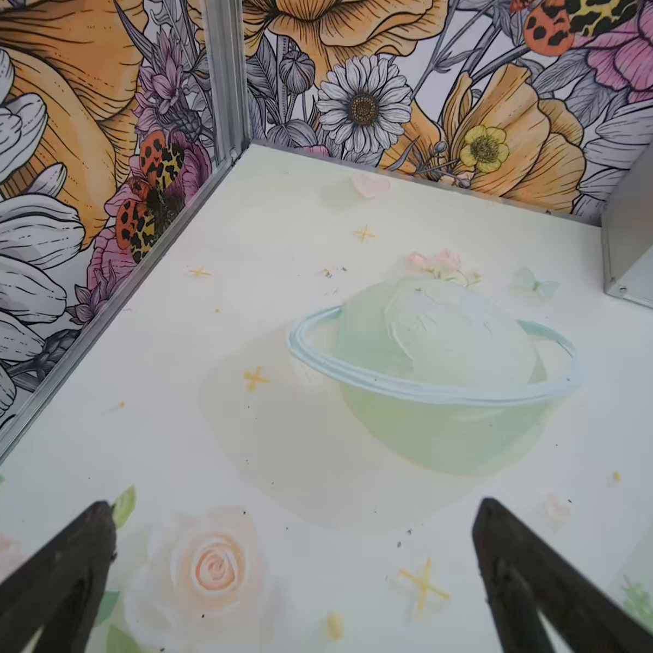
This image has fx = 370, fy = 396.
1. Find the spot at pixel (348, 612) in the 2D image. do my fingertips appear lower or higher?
higher
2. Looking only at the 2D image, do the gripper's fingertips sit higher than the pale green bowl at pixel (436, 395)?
no
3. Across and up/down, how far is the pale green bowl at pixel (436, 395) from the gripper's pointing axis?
11.7 cm right / 11.1 cm down
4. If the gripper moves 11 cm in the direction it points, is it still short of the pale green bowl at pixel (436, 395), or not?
yes
